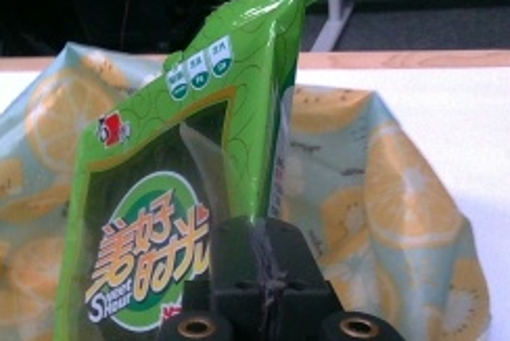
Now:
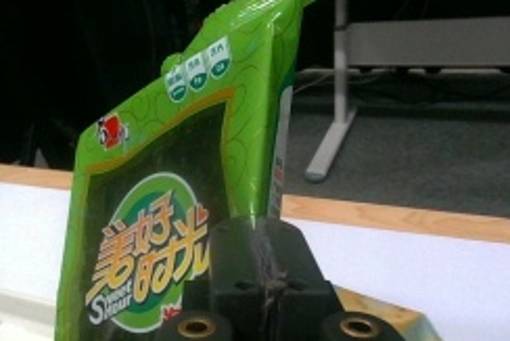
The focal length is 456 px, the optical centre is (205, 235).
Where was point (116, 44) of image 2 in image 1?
out of view
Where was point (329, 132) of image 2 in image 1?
[322, 32]
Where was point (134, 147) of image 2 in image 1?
moved
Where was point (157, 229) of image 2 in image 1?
moved
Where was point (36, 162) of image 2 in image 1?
hidden
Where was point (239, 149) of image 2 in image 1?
moved
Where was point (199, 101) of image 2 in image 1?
moved
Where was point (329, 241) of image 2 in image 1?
hidden
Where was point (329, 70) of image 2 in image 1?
out of view
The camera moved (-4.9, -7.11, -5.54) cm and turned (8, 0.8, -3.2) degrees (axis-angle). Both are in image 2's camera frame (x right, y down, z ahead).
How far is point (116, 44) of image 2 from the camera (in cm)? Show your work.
Match in image 1: out of view, so can't triangulate
Estimated depth: about 150.4 cm
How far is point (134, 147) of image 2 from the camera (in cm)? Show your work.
Match in image 1: it moved, so can't triangulate
Estimated depth: about 15.8 cm
